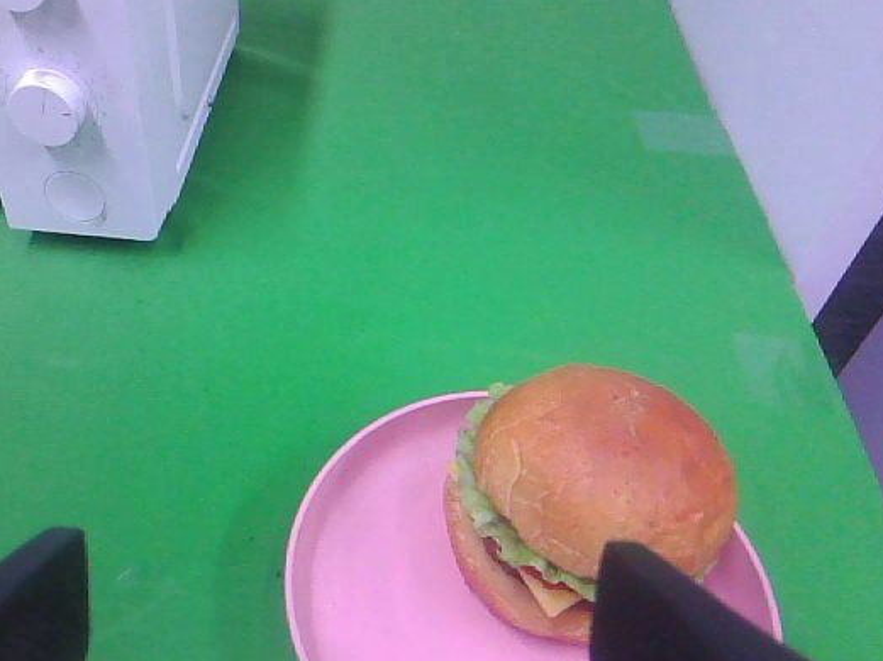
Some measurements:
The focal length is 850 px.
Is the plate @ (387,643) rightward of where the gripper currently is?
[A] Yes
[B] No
A
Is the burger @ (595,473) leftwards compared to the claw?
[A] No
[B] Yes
A
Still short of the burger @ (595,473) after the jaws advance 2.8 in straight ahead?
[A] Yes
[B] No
A
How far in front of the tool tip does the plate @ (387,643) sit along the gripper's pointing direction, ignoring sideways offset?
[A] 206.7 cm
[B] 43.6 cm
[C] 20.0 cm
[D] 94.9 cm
C
